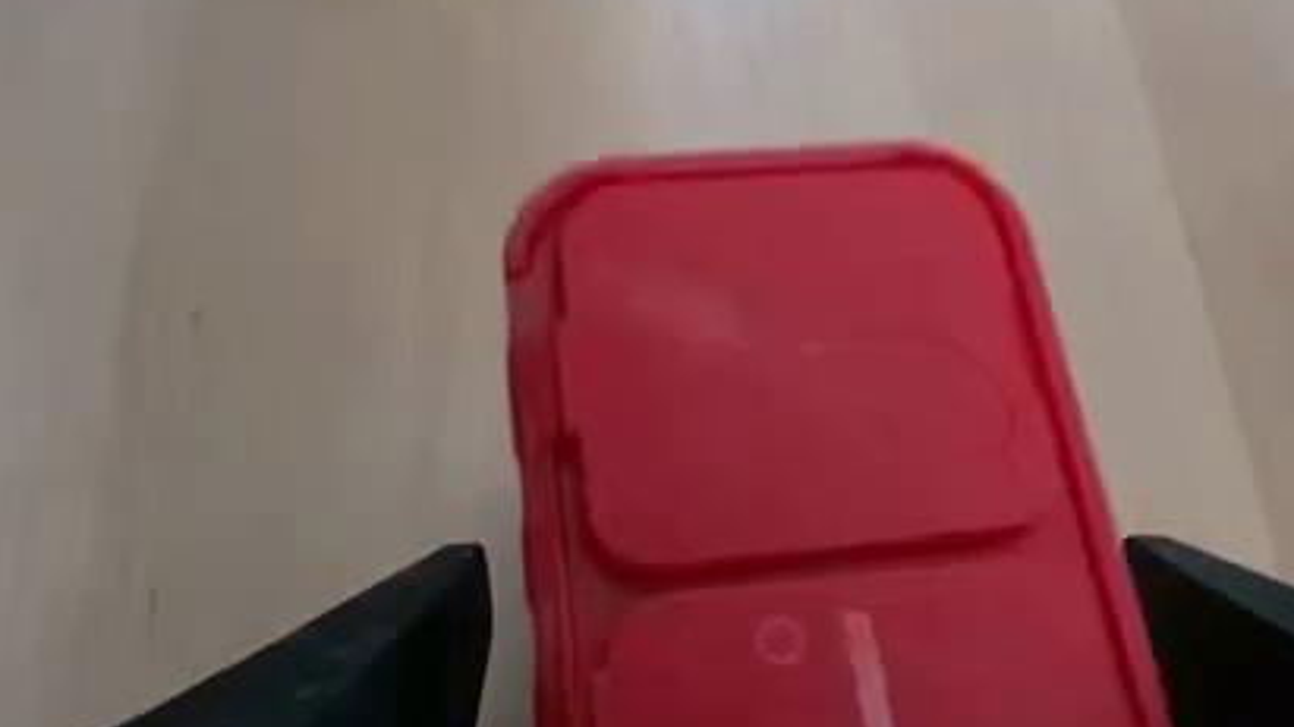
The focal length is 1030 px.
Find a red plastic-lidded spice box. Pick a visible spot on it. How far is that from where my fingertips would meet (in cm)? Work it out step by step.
Where the fingertips would meet: at (795, 606), depth ~ 10.9 cm
Red plastic-lidded spice box: at (829, 517), depth ~ 7.6 cm
Forward = object depth - fingertip depth = 7.6 - 10.9 = -3.3 cm
Right of the fingertips ~ -0.1 cm
Down from the fingertips ~ -1.2 cm
Distance = sqrt(forward**2 + right**2 + down**2) = sqrt((-3.3)**2 + (-0.1)**2 + (-1.2)**2) = 3.5 cm
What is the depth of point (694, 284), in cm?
8.2
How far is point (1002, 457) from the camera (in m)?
0.078
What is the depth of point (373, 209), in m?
0.177
